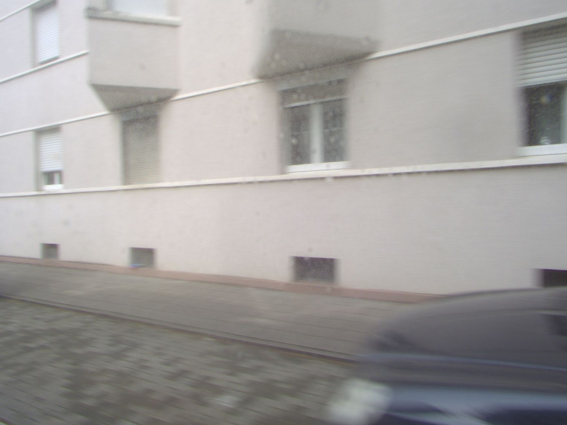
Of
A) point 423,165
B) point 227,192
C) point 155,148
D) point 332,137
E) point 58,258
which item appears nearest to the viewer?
point 423,165

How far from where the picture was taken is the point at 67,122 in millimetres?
9455

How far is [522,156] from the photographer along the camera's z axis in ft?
15.7

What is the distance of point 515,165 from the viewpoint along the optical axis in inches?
182

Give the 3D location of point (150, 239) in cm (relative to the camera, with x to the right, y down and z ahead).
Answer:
(-272, 53, 803)

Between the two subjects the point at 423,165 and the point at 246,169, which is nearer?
the point at 423,165

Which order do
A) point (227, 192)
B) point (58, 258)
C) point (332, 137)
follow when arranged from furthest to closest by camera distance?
point (58, 258) > point (227, 192) > point (332, 137)

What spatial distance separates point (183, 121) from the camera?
7.54m

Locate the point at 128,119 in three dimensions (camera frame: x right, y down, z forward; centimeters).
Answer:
(-328, -190, 835)

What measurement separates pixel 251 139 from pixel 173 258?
2812mm

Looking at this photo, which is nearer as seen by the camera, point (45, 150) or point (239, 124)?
point (239, 124)

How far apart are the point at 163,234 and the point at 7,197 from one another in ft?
20.2

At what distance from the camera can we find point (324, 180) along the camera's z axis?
6008mm

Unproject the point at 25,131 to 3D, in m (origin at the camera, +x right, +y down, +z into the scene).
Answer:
(-6.78, -2.05, 10.44)

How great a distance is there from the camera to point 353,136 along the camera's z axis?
5.72m

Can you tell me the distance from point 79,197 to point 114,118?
210cm

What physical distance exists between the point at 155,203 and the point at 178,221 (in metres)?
0.73

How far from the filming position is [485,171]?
4.84m

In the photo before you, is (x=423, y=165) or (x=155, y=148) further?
(x=155, y=148)

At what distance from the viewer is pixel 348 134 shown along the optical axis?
18.9 ft

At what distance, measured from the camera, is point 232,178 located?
691 cm

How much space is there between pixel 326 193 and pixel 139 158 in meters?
4.53

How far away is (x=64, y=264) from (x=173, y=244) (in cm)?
368
